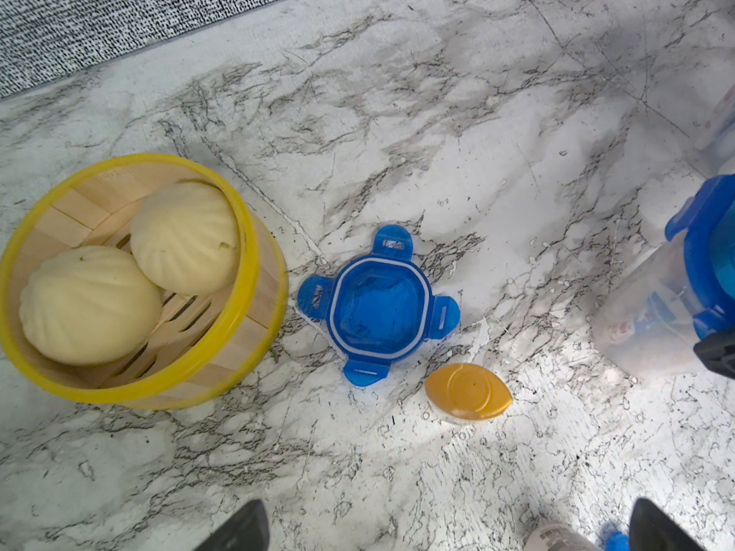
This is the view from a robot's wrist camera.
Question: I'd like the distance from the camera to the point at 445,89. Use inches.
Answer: Around 14 in.

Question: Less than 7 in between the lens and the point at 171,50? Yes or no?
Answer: No.

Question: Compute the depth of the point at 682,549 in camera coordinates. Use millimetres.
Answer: Its depth is about 61 mm.

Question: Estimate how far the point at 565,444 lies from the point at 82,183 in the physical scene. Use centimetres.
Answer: ~38 cm

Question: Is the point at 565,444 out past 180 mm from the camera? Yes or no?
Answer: Yes.

